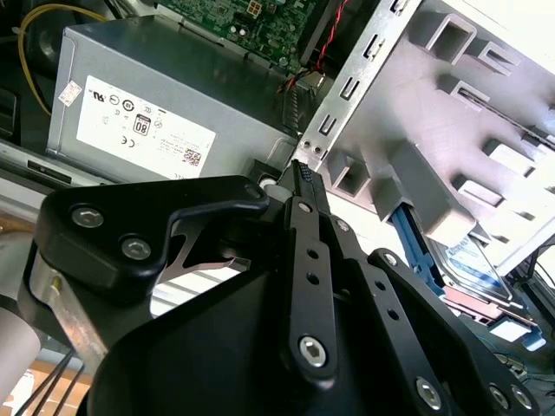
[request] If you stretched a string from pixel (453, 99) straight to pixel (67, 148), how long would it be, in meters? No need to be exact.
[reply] 0.34 m.
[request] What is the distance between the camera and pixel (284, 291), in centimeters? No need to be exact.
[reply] 8 cm.
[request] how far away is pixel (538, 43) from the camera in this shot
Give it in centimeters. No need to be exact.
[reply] 31 cm.
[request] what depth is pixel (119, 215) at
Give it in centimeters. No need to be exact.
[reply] 8 cm.
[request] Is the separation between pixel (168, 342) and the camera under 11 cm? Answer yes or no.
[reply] Yes.
